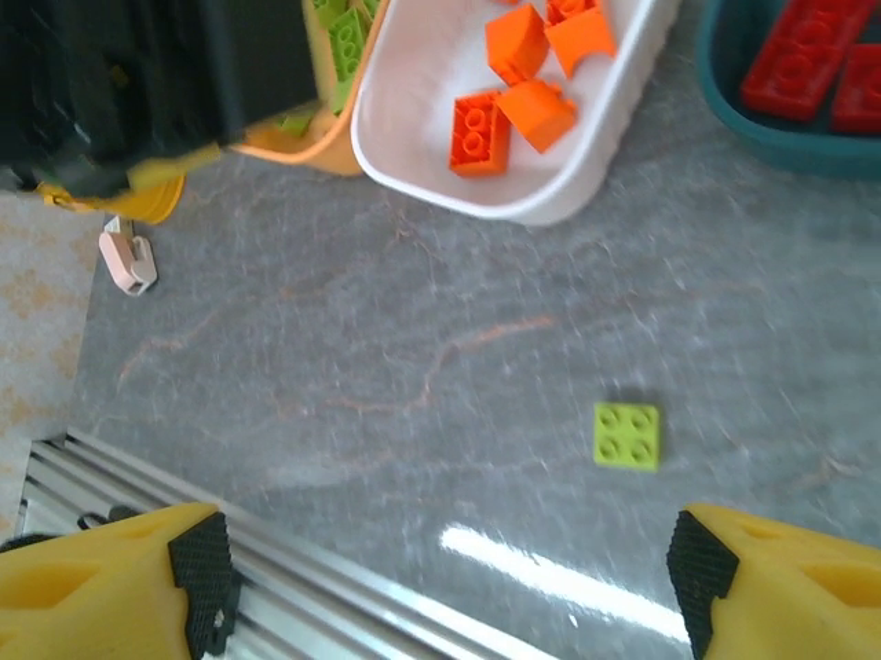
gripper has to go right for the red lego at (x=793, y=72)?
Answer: Yes
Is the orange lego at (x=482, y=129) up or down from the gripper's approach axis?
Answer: Up
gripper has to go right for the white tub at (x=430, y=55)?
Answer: No
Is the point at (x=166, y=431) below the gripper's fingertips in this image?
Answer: No
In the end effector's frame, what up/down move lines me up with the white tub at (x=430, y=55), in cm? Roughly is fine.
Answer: 8 centimetres up
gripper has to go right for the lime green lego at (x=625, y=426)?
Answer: Yes
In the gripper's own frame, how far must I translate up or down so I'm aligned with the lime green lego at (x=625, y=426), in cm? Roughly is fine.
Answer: 10 centimetres down
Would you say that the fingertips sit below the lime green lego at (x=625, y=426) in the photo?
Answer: Yes
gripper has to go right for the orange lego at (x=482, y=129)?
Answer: Yes
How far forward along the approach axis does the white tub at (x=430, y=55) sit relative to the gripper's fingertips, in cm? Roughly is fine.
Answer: Approximately 34 centimetres
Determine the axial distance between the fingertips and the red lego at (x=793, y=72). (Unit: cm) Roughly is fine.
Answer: Approximately 21 centimetres
